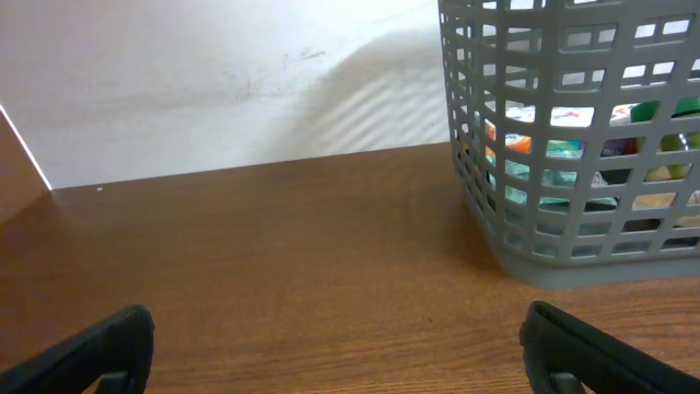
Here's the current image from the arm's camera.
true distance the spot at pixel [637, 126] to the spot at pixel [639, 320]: 16.0 centimetres.
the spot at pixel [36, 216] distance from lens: 56.5 centimetres.
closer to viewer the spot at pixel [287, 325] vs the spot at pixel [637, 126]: The spot at pixel [637, 126].
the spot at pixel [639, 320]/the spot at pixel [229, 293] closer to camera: The spot at pixel [639, 320].
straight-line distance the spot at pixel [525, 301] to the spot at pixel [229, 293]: 27.8 centimetres.
